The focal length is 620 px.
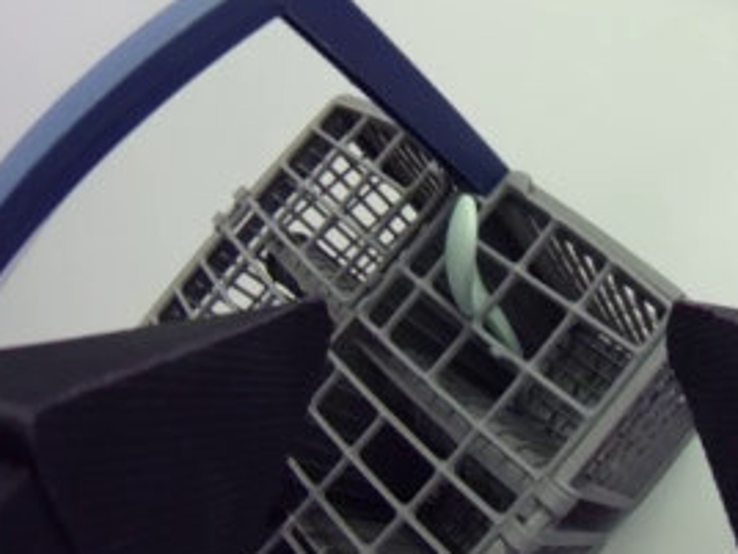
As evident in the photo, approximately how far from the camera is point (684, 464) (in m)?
0.211

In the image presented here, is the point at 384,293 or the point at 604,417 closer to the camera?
the point at 604,417

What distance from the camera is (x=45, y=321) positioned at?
50.2 centimetres

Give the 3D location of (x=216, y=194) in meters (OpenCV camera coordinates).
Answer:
(-0.111, -0.056, 0.440)

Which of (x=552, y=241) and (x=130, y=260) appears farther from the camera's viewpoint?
(x=130, y=260)

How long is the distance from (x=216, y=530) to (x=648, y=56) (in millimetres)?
314

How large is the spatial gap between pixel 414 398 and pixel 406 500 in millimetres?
26

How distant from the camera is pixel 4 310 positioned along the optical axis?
56.0 centimetres

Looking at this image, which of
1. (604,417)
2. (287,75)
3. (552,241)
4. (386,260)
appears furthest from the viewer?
(287,75)

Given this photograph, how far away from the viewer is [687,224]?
0.248 m

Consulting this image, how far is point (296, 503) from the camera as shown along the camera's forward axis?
0.159 m

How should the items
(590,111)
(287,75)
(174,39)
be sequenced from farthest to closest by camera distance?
(287,75)
(590,111)
(174,39)

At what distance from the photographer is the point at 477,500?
0.132 meters

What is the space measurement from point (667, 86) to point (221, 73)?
37.8 cm

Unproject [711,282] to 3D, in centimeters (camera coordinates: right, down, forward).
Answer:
(14.1, 0.7, 23.3)

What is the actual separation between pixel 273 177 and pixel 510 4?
0.241 m

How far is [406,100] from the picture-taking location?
0.132 m

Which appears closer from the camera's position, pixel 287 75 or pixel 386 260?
pixel 386 260

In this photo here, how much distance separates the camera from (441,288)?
16.1cm

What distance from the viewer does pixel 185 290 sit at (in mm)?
216

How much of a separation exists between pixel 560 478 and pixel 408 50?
13.23 inches

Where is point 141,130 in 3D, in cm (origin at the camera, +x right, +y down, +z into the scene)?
(-21.7, -12.6, 55.0)

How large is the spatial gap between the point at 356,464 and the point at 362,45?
0.321 ft
